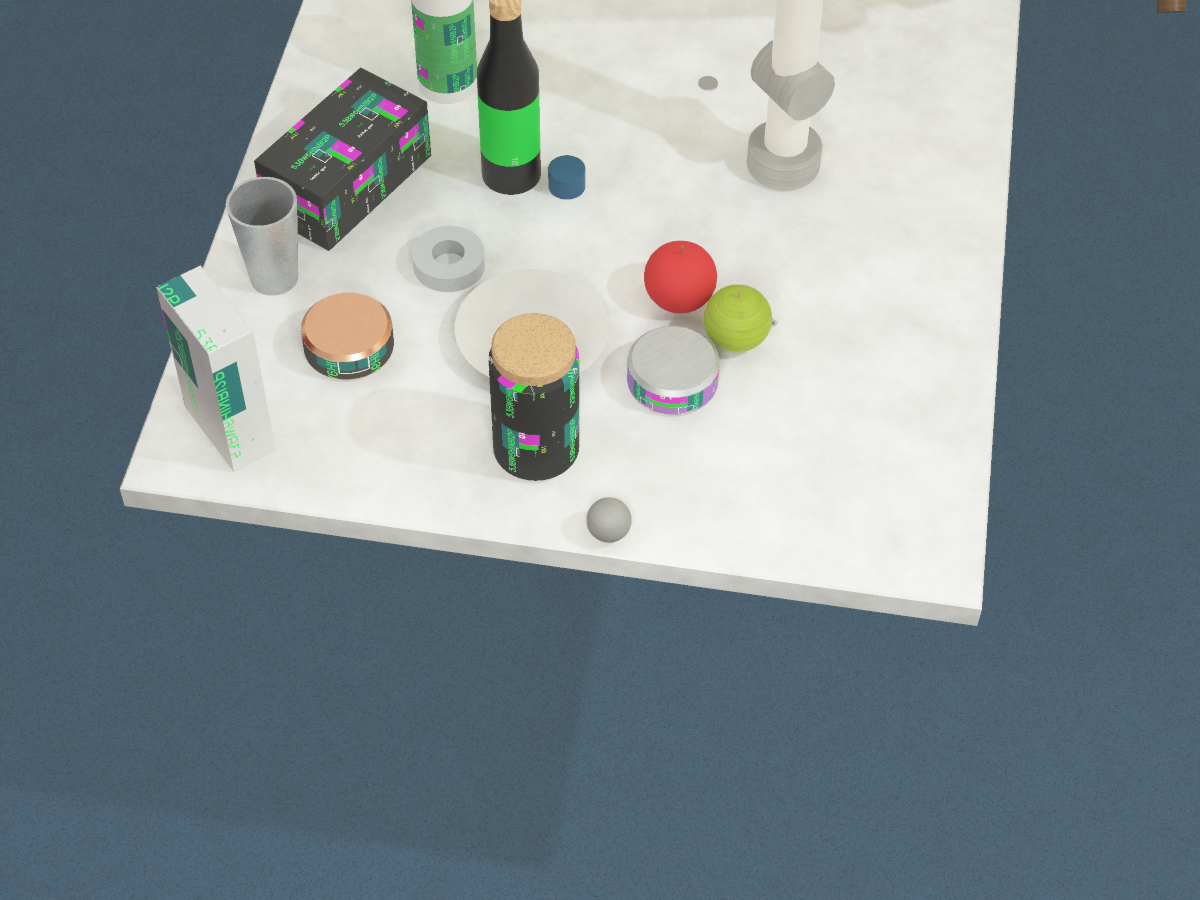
What depth does the camera see the can seen at <673, 370> at, in metres? Number only. Answer: 1.92
How far off is the ball seen at <609, 520> from whoever took this picture, in metres? Number only. Answer: 1.81
Depth estimate for the spot at <696, 250>, please. (Unit: metres) Number only. Answer: 1.97
How far apart are the cylinder seen at <566, 177> and the ball seen at <609, 520> in real space, point to point, in metres? Number only. Answer: 0.43
